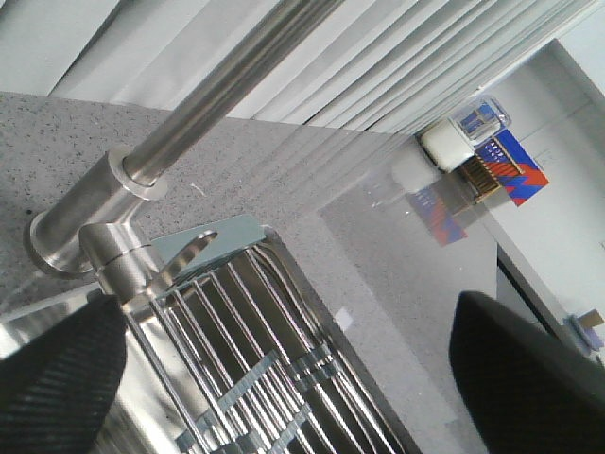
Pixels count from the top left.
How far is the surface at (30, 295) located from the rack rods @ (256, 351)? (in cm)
23.3

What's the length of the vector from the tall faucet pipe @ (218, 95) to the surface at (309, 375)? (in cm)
36.1

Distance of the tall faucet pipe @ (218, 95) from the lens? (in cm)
26.0

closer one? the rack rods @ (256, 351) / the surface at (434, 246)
rack rods @ (256, 351)

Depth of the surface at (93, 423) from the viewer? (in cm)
10.3

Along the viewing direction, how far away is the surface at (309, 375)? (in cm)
51.5

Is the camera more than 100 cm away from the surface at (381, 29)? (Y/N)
N

